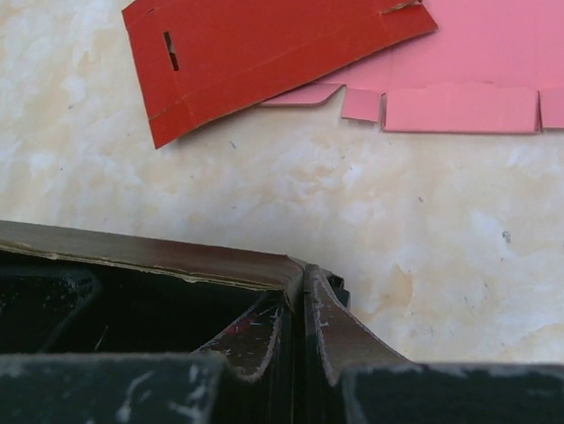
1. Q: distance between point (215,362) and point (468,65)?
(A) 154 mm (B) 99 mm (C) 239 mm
(C) 239 mm
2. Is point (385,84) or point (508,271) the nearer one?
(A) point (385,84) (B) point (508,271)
(B) point (508,271)
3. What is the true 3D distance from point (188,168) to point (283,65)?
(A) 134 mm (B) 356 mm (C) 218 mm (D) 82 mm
(D) 82 mm
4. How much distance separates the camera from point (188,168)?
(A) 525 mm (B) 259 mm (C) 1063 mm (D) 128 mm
(B) 259 mm
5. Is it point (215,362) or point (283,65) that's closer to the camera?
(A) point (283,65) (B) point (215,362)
(B) point (215,362)
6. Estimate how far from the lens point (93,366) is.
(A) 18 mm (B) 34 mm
(B) 34 mm
